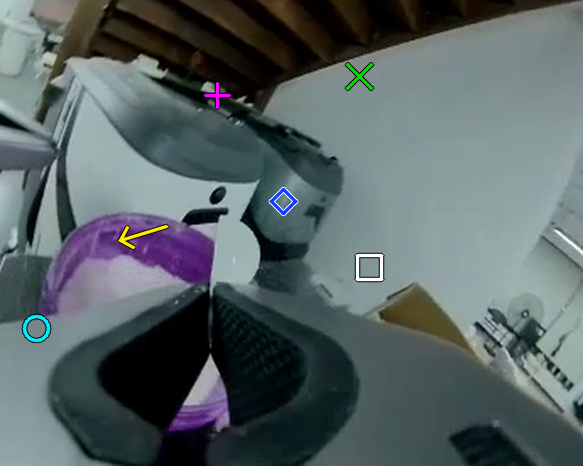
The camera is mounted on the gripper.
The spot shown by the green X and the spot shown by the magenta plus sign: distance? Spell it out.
one hundred seventeen centimetres
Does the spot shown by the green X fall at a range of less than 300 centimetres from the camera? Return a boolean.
true
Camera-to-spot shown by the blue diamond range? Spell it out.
one hundred four centimetres
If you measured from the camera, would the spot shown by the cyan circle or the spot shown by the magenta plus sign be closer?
the spot shown by the cyan circle
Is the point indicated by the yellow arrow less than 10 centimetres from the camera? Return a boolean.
false
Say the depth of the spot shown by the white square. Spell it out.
one hundred forty-eight centimetres
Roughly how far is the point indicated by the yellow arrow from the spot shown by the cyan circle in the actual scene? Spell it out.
seventeen centimetres
